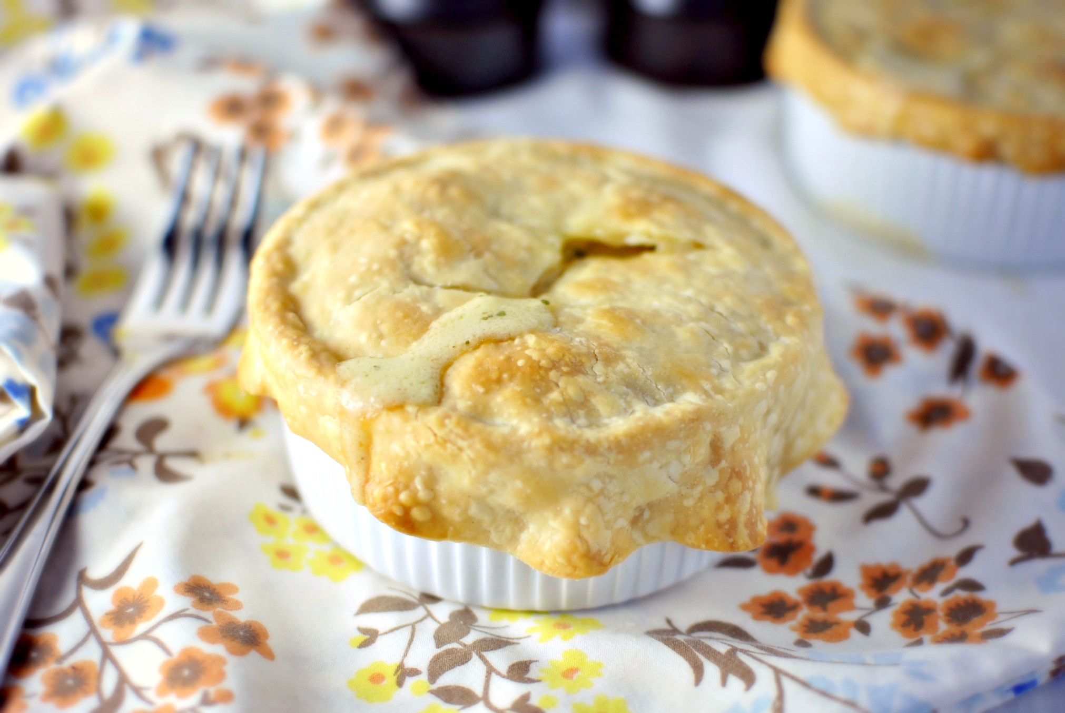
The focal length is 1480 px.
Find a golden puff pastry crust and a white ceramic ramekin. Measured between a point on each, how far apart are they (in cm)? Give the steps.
Golden puff pastry crust: pixel (546, 350), depth ≈ 29.2 cm
White ceramic ramekin: pixel (470, 558), depth ≈ 29.7 cm
Difference in the image plane ≈ 4.4 cm
Depth difference = 29.7 − 29.2 = 0.5 cm
Distance = √(difference in the image plane² + depth difference²) = √(4.4² + 0.5²) = 4.4 cm
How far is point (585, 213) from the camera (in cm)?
33.9
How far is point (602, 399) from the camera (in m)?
0.286
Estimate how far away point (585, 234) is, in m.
0.332
